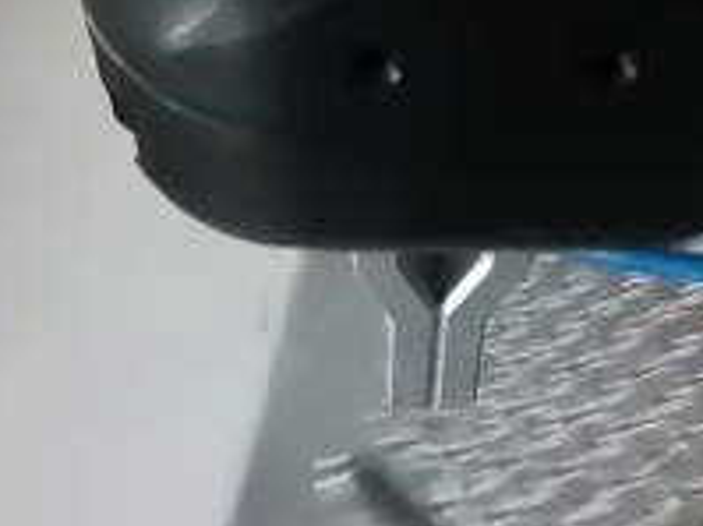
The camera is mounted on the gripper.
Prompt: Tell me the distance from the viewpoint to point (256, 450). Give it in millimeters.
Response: 404 mm.

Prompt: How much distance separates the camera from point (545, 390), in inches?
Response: 14.7 in.

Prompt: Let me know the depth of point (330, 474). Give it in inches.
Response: 15.2 in.

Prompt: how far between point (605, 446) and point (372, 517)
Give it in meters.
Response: 0.085 m.

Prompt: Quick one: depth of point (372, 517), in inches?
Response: 14.7 in.

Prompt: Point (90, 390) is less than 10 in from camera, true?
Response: No.

